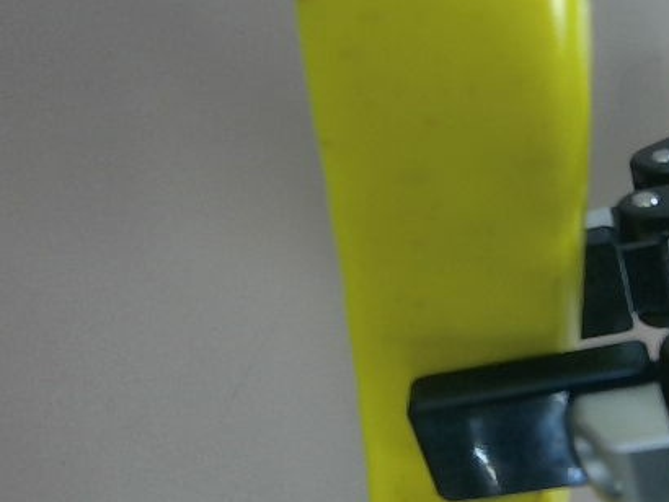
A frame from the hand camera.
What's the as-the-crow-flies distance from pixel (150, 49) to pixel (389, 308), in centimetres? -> approx. 29.4 cm
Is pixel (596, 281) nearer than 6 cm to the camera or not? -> no
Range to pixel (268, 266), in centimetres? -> approx. 43.3 cm
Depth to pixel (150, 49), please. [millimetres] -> approx. 382 mm
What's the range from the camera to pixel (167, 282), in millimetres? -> approx. 396 mm
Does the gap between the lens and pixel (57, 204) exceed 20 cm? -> yes
